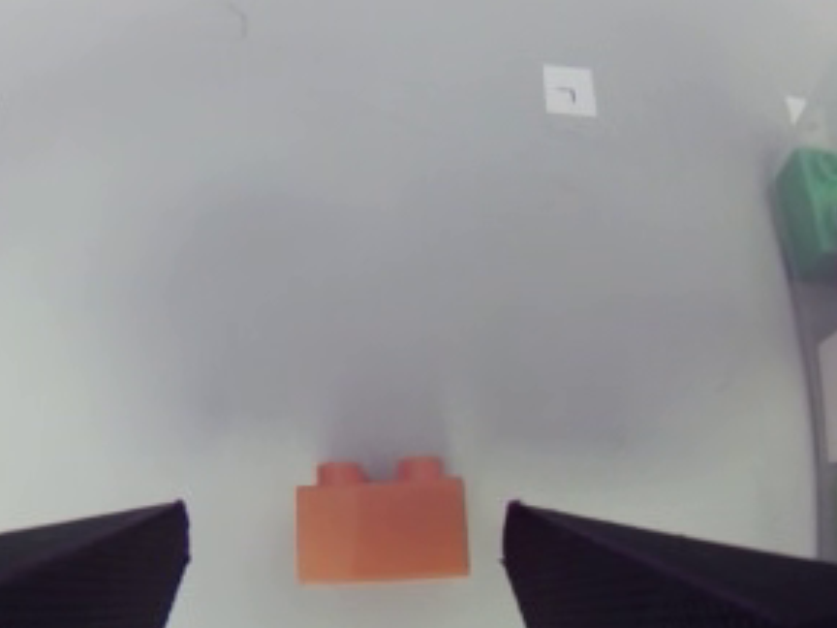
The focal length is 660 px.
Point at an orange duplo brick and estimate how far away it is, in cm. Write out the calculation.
Location: (382, 524)
Edge pixels: (297, 525), (463, 515)
Size in pixels = √((463 - 297)² + (525 - 515)²) = 166 px
Physical size ≈ 3.0 cm
Distance = focal length × physical size / size in pixels = 660 × 3.0 / 166 = 11.9 cm
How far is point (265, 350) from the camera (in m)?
0.16
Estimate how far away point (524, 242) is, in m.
0.16
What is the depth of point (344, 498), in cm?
11.9
